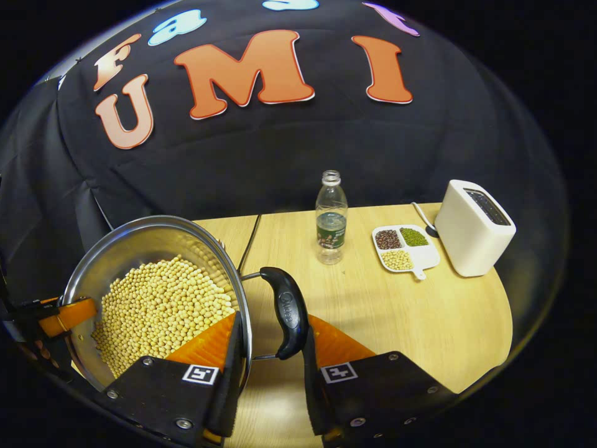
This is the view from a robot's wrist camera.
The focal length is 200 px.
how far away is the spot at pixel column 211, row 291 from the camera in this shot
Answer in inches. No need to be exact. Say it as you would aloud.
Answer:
Seven inches
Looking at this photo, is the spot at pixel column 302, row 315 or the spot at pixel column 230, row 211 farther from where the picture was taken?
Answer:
The spot at pixel column 230, row 211
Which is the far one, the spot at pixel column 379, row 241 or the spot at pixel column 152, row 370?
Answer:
The spot at pixel column 379, row 241
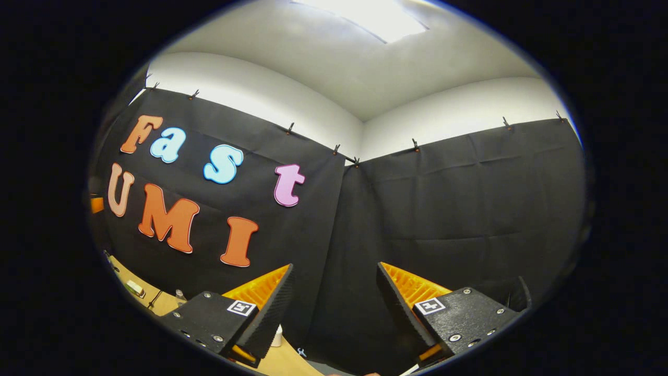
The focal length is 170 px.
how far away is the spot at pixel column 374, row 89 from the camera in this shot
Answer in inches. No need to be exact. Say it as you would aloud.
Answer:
Sixty inches
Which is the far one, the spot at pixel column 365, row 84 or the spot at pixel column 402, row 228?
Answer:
The spot at pixel column 365, row 84
